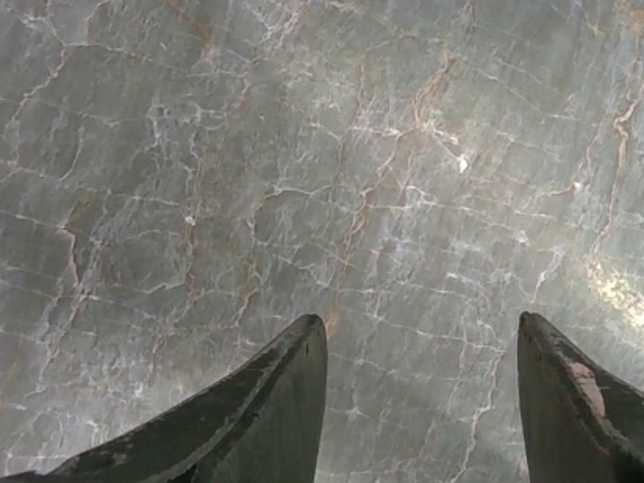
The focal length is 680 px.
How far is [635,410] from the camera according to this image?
0.09 metres

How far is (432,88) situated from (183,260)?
11.2 centimetres

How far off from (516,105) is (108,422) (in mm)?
194

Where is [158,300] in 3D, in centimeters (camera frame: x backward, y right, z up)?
(-24.4, -5.5, -2.0)

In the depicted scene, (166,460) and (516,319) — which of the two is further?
(516,319)

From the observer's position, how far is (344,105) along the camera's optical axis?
24.9 centimetres

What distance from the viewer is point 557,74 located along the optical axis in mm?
272

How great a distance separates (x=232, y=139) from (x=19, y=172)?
6.5 centimetres

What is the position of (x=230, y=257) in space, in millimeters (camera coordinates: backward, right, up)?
(-248, -31, -6)

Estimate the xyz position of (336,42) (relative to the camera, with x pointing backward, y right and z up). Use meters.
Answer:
(-0.245, 0.006, 0.071)

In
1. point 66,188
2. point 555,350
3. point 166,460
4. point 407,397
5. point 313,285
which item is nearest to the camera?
point 166,460

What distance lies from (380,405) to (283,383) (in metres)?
0.18

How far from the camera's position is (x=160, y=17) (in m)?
0.23

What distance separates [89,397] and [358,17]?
0.16 m

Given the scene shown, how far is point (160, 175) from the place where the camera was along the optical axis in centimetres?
23.6

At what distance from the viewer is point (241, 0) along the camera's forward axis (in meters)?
0.23

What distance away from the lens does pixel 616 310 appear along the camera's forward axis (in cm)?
30.4

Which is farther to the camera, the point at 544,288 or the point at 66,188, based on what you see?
the point at 544,288

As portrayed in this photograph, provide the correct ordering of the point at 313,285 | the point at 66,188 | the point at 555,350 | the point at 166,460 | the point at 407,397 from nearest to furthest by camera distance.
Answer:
the point at 166,460 → the point at 555,350 → the point at 66,188 → the point at 313,285 → the point at 407,397

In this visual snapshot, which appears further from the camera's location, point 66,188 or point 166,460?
point 66,188

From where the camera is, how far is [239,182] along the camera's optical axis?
244 millimetres

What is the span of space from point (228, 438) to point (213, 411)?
0.036 feet

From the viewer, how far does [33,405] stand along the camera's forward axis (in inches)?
9.38
